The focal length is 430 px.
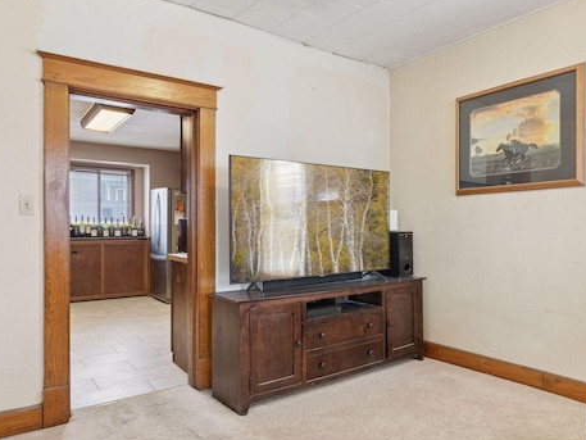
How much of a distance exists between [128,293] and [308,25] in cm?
577

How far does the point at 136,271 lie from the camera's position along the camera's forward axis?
25.1 ft

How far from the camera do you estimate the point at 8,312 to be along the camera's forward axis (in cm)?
259

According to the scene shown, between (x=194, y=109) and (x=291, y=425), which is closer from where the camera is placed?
(x=291, y=425)

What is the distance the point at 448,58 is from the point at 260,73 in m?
1.62

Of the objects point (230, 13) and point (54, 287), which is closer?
point (54, 287)

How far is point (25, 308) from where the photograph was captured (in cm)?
263

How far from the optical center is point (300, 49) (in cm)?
376

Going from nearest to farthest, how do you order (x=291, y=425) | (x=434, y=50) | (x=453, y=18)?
(x=291, y=425), (x=453, y=18), (x=434, y=50)

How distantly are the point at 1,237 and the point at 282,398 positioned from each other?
1.95 metres

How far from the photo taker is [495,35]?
3.34 meters

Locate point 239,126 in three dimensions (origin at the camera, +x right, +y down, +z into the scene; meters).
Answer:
(-0.40, -0.71, 3.41)

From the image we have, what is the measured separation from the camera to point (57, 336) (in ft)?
8.81

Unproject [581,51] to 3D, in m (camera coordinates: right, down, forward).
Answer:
(1.96, -1.14, 2.81)

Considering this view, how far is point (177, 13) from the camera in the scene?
3156 millimetres

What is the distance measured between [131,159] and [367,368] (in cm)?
636

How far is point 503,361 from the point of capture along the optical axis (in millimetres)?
3189

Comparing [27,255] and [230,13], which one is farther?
[230,13]

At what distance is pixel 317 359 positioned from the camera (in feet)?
9.95

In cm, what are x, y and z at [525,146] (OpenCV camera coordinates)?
(174, -55, 311)

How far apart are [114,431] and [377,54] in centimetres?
354

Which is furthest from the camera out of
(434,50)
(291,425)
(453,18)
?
(434,50)

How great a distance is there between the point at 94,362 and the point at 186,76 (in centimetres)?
259
